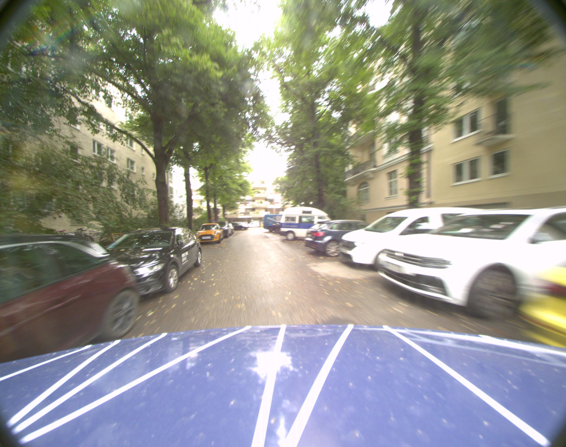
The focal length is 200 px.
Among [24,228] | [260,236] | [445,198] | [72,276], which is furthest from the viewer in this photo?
[260,236]

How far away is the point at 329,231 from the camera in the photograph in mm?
7618

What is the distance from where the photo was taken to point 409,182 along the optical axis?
9.01 m

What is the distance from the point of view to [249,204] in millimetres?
57871

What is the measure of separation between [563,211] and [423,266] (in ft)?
36.5

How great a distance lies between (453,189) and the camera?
12886 mm

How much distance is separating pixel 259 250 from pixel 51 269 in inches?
340

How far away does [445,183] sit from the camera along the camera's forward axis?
13407mm

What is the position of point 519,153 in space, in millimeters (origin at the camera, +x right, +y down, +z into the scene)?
(11556, -3545, 9776)

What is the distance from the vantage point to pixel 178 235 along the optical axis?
584cm

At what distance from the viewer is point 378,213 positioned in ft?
67.1

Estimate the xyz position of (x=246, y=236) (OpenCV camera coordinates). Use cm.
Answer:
(-382, 112, 2020)

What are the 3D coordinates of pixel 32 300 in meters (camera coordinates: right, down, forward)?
(-2.39, 0.71, 1.89)

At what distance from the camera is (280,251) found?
1020 cm

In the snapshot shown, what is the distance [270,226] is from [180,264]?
2115 cm

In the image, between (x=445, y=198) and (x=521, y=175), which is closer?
(x=521, y=175)

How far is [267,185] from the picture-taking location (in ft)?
185

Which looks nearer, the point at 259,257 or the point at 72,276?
the point at 72,276

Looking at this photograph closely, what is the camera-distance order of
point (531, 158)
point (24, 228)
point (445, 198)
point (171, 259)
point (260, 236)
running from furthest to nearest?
point (260, 236)
point (445, 198)
point (531, 158)
point (24, 228)
point (171, 259)

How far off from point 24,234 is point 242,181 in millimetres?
30996

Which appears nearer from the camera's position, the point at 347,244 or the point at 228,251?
the point at 347,244

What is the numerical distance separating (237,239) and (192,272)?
11195 mm

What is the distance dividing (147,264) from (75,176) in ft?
19.6
